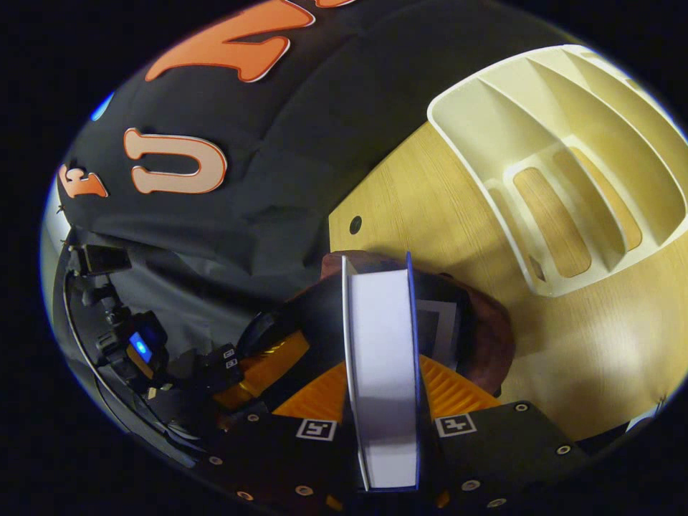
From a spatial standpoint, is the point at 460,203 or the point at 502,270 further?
the point at 460,203

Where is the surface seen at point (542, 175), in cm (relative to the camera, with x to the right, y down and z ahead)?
(26.7, -13.6, 20.8)

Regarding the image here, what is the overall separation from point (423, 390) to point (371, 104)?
49.8 cm

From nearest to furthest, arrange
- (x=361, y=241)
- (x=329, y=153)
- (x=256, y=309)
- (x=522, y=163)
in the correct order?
(x=522, y=163) → (x=329, y=153) → (x=361, y=241) → (x=256, y=309)

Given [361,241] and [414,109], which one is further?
[361,241]

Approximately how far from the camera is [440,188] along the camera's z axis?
0.394 metres

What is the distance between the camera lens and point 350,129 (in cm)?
42.2

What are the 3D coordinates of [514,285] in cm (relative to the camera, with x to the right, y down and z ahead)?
(23.0, 4.2, 25.0)

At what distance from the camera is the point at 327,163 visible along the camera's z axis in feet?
1.705

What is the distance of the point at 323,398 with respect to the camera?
0.291ft

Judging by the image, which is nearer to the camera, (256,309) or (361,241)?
(361,241)

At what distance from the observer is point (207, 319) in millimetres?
587

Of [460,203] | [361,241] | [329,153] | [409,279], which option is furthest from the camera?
[361,241]

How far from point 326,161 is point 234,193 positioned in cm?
27.9

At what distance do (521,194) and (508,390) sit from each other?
1.051 ft

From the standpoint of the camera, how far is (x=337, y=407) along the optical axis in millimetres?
80

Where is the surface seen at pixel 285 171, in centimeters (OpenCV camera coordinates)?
(-15.0, -24.0, 52.3)

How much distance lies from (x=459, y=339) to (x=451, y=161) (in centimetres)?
36.2

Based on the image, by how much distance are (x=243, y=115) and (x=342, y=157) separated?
0.872 ft

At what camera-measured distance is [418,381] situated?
89mm

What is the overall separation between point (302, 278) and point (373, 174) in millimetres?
438

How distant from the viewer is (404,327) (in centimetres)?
9.9

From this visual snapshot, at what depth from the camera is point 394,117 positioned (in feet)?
1.335
